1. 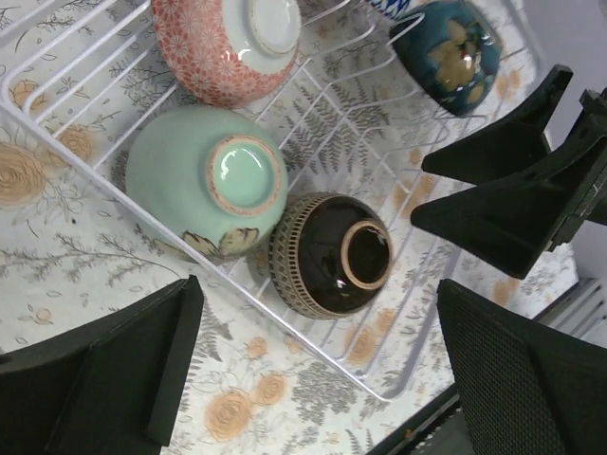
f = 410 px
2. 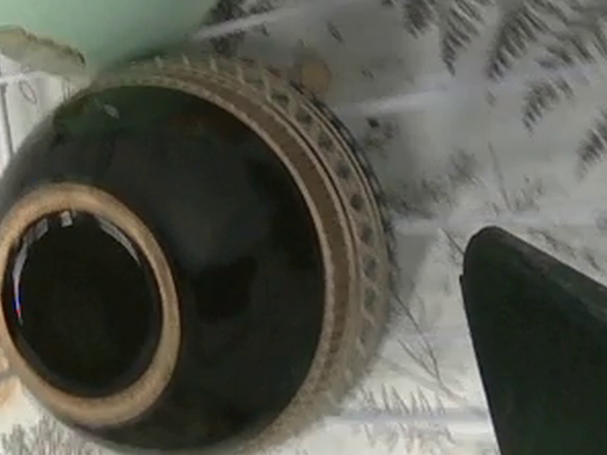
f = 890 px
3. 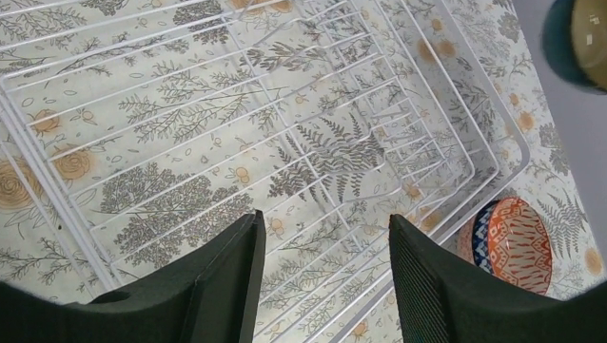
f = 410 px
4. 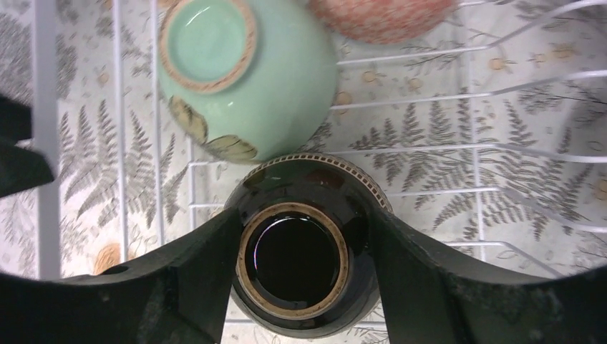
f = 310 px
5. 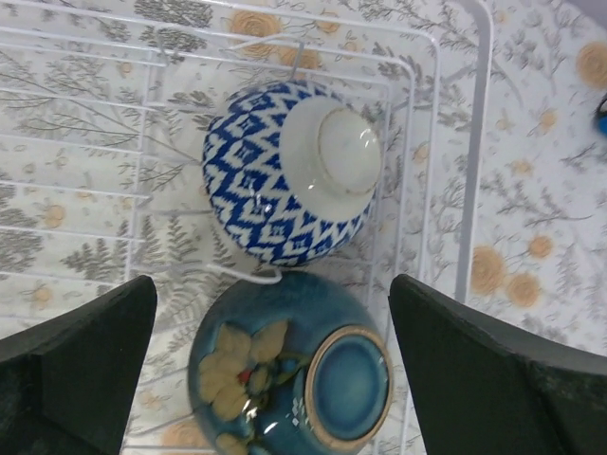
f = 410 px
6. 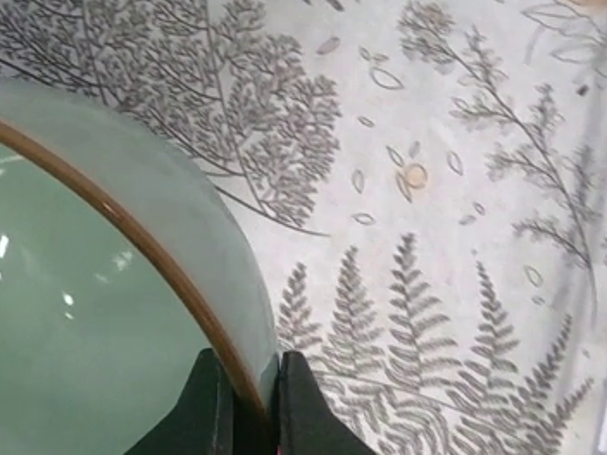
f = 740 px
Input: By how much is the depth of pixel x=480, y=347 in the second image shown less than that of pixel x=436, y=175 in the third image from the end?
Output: 7.1 cm
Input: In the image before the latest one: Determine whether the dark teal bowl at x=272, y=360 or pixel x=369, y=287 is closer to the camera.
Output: The dark teal bowl at x=272, y=360
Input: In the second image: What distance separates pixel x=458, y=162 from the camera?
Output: 25.0 cm
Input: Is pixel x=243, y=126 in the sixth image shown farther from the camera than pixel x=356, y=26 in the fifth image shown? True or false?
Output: False
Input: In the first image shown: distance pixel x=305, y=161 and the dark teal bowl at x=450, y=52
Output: 16.3 cm
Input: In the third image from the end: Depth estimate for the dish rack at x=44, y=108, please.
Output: 13.4 cm
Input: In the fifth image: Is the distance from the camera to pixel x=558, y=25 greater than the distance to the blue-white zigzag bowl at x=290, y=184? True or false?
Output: True
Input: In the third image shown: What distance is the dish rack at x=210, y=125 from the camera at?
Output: 39.9 cm
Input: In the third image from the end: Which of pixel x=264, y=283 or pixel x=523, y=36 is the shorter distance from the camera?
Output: Pixel x=264, y=283
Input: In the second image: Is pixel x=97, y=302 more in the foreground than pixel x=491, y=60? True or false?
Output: True
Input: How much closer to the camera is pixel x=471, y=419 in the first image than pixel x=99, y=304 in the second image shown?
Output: 8.5 cm
